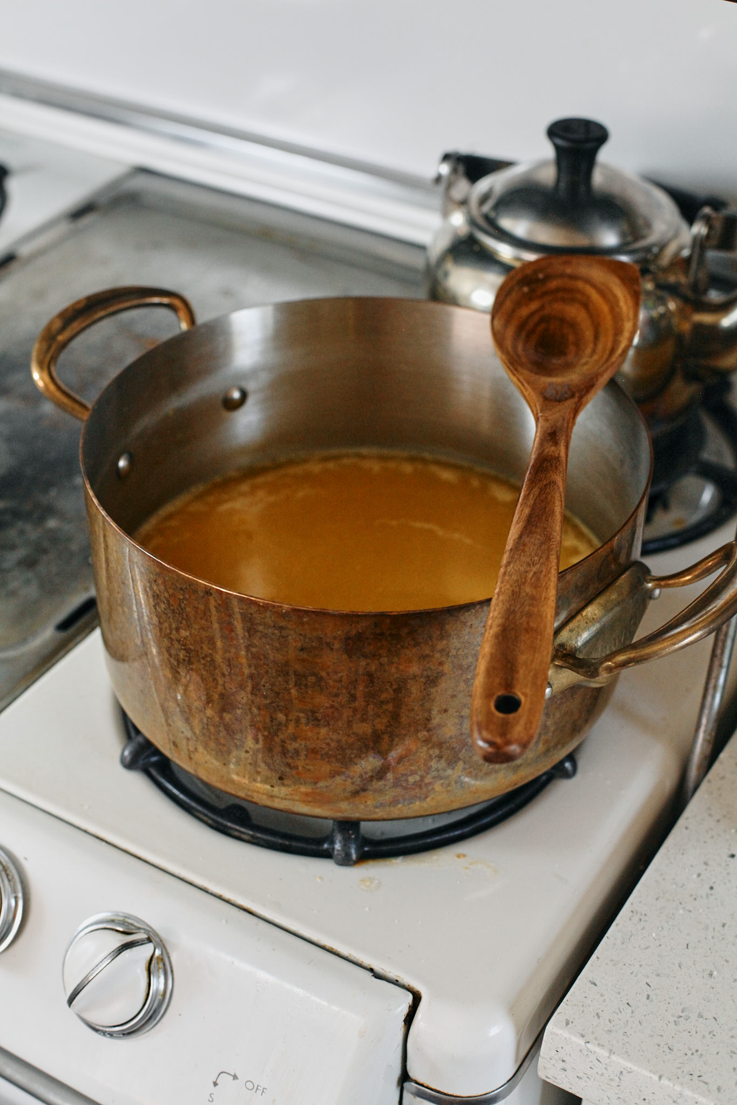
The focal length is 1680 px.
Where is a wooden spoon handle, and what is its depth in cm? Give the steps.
Position in the image: (524, 601)
Edge pixels: (497, 761), (557, 406)
Apparent span = sqrt((557 - 497)**2 + (761 - 406)**2) = 360 px
Actual span ~ 13.1 cm
Distance = focal length * actual span / apparent span = 1680 * 13.1 / 360 = 61.1 cm
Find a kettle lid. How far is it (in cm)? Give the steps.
Position in the image: (573, 202)
Edge pixels: (468, 196), (678, 211)
Apparent span = sqrt((678 - 468)**2 + (211 - 196)**2) = 211 px
Actual span ~ 11.1 cm
Distance = focal length * actual span / apparent span = 1680 * 11.1 / 211 = 88.4 cm
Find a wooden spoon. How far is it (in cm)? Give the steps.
Position in the image: (555, 382)
Edge pixels: (497, 763), (577, 259)
Apparent span = sqrt((577 - 497)**2 + (763 - 259)**2) = 510 px
Actual span ~ 22.3 cm
Distance = focal length * actual span / apparent span = 1680 * 22.3 / 510 = 73.5 cm
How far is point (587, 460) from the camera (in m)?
0.842
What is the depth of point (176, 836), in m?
0.749
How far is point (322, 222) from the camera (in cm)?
117.5
